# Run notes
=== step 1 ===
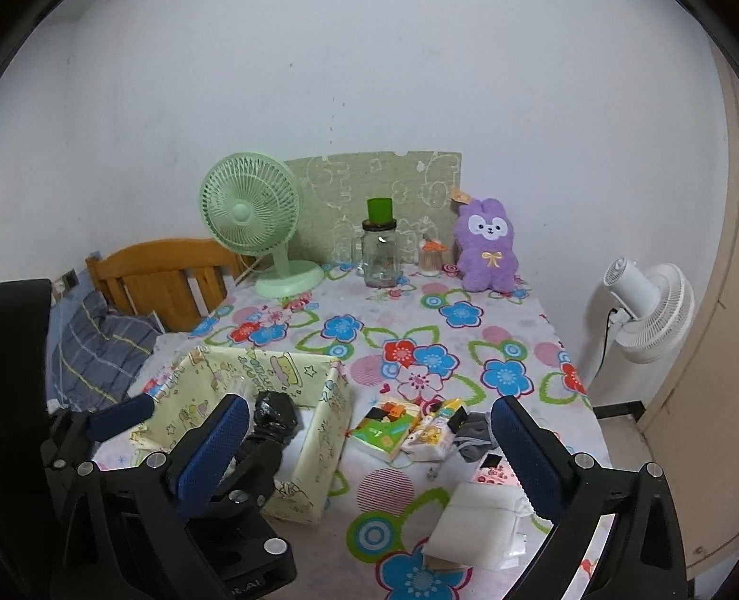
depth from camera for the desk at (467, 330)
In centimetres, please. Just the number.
47.9
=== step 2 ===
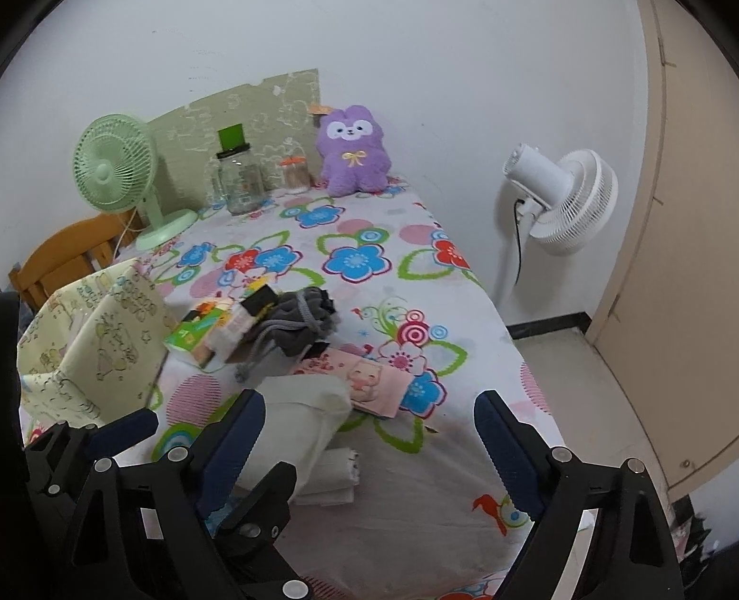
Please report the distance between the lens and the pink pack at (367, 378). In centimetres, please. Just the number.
20.3
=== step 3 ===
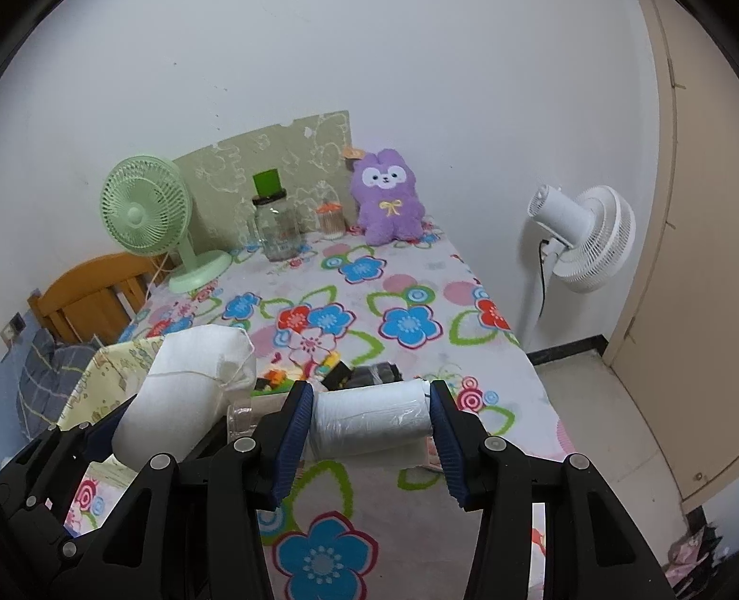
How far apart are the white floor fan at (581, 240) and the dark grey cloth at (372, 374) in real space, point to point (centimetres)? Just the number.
60.7
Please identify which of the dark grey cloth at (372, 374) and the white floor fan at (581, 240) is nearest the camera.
dark grey cloth
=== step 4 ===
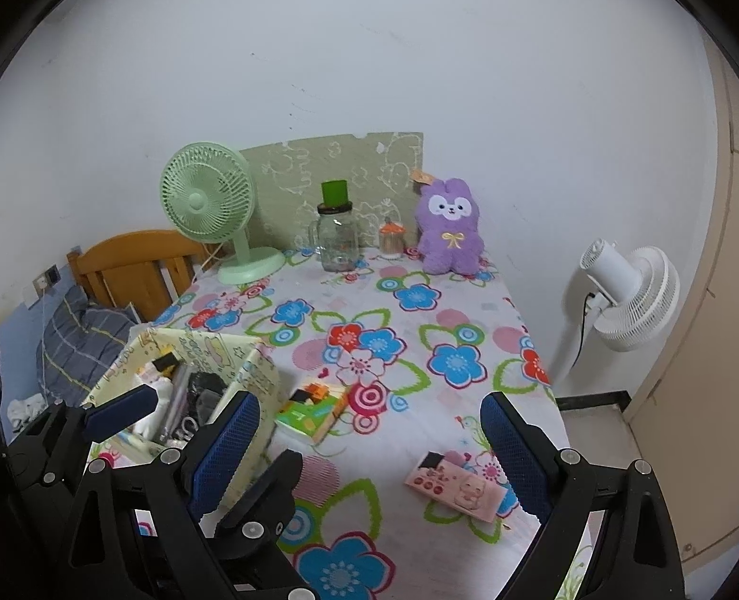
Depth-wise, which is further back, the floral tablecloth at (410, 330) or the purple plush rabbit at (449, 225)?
purple plush rabbit
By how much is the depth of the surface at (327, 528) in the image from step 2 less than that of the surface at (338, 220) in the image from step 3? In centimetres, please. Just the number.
49.3
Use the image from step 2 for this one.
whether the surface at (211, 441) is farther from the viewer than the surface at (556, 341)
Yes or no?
no
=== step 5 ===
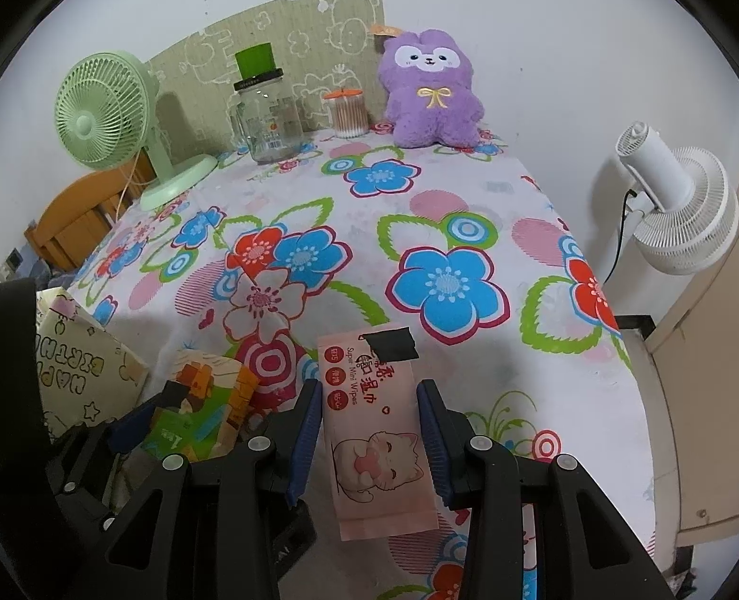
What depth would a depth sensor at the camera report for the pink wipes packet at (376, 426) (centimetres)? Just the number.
10.7
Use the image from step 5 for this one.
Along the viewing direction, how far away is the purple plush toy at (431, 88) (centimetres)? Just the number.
30.0
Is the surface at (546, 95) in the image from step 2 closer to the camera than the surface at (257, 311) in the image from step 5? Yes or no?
no
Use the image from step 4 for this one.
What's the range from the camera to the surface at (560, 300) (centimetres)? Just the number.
73.6
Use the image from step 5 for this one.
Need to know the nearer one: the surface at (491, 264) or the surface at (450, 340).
surface at (450, 340)
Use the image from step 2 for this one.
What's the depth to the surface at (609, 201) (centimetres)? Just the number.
42.1
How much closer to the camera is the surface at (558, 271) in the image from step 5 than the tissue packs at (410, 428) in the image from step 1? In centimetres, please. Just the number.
11.0
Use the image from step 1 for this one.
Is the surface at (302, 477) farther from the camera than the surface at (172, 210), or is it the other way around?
surface at (172, 210)
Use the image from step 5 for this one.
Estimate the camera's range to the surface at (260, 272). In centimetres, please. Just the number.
22.3
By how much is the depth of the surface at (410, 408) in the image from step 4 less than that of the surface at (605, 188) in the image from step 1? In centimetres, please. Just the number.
23.0
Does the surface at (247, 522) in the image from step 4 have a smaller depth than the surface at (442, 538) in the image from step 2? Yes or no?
yes
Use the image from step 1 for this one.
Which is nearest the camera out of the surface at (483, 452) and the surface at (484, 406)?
surface at (483, 452)
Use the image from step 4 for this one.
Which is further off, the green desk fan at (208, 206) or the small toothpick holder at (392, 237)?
small toothpick holder
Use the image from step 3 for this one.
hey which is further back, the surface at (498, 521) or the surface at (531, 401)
surface at (531, 401)
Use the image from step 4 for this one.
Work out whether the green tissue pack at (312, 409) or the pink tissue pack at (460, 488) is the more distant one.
green tissue pack
